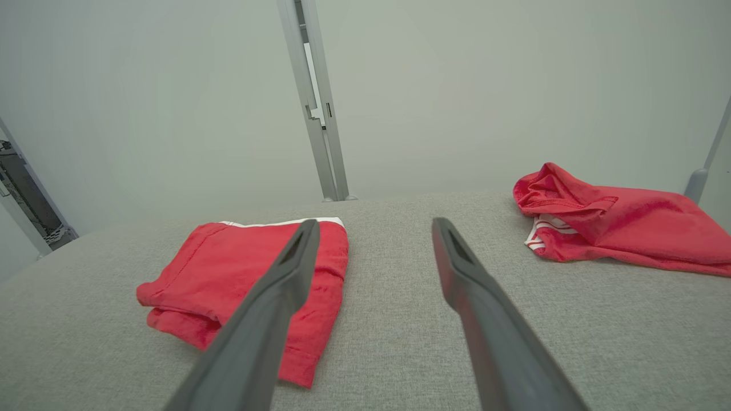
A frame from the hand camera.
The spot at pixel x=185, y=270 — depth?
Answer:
about 25.6 cm
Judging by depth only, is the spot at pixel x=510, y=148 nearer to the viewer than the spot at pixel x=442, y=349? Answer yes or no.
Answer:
no
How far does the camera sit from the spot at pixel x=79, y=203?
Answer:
about 93.7 cm
